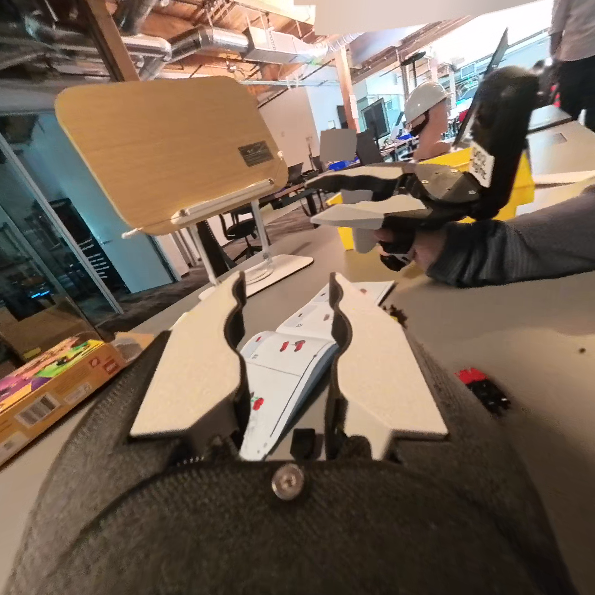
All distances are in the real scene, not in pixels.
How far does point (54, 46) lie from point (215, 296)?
3686 mm

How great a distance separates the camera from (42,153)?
3.609m

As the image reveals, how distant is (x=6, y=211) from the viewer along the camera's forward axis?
3.488m

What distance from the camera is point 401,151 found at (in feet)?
15.553

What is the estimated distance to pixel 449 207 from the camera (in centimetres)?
24.8

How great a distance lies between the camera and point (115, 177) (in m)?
0.390

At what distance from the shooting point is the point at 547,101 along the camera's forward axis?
2.094 m

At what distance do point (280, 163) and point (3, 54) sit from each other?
145.51 inches

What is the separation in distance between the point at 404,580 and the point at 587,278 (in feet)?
1.078

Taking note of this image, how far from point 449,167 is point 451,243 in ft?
0.257

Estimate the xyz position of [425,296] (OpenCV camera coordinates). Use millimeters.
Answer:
(144, 0, 302)

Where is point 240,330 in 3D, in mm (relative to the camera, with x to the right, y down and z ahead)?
(-23, 14, 105)

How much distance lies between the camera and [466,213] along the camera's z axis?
0.248m

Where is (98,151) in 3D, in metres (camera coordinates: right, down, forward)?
(-0.292, -0.214, 0.384)

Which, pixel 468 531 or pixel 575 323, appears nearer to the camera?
pixel 468 531

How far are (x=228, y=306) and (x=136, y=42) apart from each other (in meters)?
3.922

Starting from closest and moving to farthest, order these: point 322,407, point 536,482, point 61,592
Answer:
point 61,592 < point 536,482 < point 322,407

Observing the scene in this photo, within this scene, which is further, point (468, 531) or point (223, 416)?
point (223, 416)

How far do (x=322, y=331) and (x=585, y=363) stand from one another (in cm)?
20.0

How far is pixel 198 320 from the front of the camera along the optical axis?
9.6 cm

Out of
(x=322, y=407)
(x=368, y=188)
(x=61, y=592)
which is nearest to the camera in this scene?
(x=61, y=592)

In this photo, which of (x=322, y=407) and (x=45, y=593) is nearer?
(x=45, y=593)

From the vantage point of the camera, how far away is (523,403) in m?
0.165
